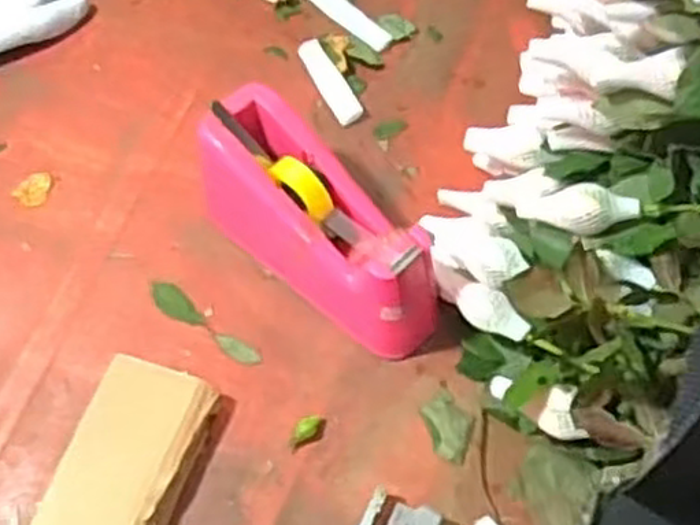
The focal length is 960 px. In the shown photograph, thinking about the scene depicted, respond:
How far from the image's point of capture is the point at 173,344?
2.295 feet

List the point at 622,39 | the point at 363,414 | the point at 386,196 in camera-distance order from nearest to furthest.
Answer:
the point at 622,39 → the point at 363,414 → the point at 386,196

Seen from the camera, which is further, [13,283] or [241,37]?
[241,37]

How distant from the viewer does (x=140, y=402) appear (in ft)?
2.121

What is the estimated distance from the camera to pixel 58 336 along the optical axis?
27.90 inches

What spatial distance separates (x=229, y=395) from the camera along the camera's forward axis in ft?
2.233

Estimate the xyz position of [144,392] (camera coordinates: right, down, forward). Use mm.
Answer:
(-139, 88, 648)

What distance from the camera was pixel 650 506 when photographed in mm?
591

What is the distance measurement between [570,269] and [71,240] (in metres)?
0.382

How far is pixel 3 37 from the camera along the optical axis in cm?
80.5

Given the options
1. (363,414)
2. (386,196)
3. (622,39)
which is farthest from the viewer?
(386,196)

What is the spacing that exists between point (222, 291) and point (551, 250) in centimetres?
24.3

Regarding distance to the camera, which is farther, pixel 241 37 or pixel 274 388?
pixel 241 37

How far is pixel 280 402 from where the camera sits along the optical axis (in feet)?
2.236

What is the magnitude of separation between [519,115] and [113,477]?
39.0 centimetres

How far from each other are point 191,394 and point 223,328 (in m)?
0.067

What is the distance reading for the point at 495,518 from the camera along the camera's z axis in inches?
25.55

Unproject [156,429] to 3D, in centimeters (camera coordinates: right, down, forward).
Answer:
(-12.9, 11.2, 64.0)

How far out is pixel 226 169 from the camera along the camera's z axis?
0.673m

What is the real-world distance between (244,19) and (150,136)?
0.145m

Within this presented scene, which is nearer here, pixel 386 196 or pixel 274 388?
pixel 274 388

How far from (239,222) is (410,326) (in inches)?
5.92

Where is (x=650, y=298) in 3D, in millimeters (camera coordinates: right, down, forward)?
(202, 24, 646)
